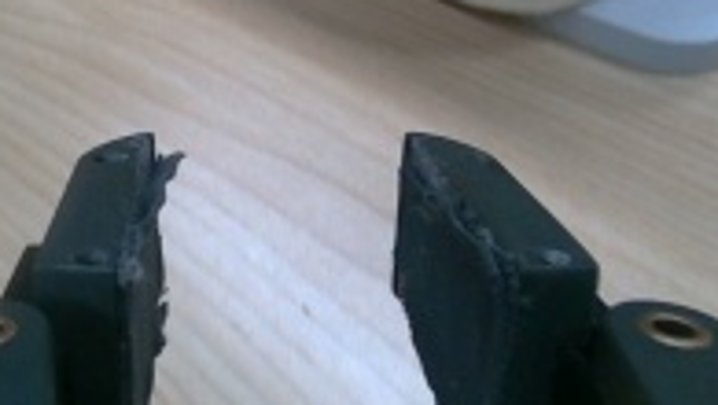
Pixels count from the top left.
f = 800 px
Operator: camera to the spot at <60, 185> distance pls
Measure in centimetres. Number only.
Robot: 22.3
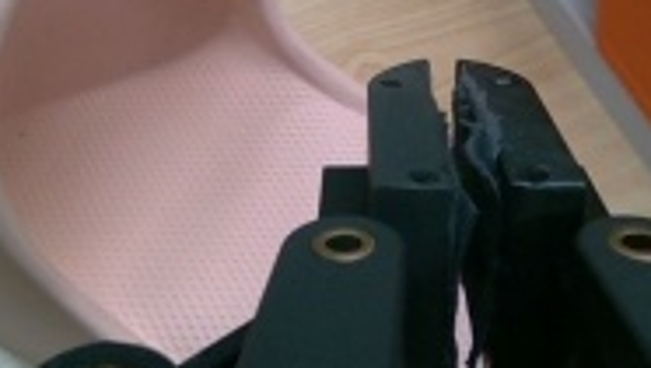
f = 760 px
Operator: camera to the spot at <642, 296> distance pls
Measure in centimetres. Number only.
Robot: 6.6
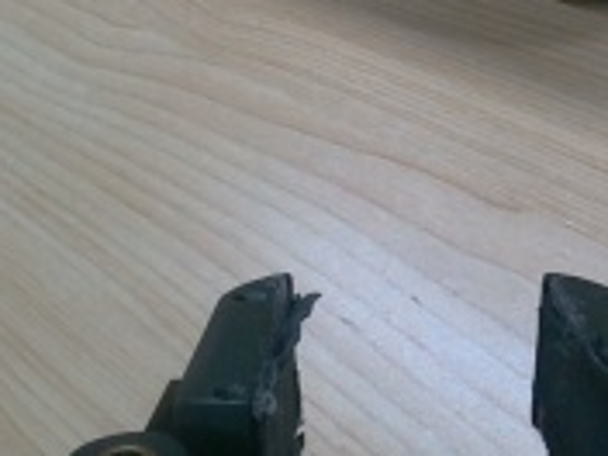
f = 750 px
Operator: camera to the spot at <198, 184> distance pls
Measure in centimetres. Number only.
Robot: 22.5
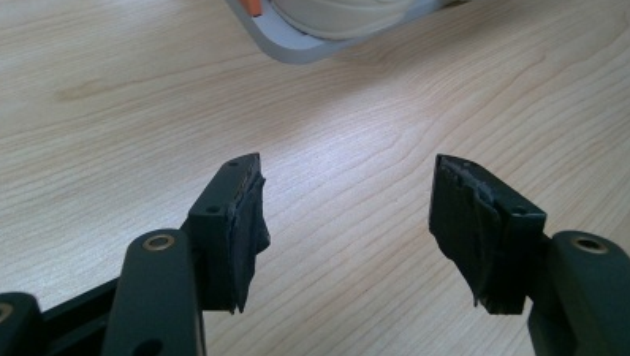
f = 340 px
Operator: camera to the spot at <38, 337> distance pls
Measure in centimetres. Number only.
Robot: 5.5
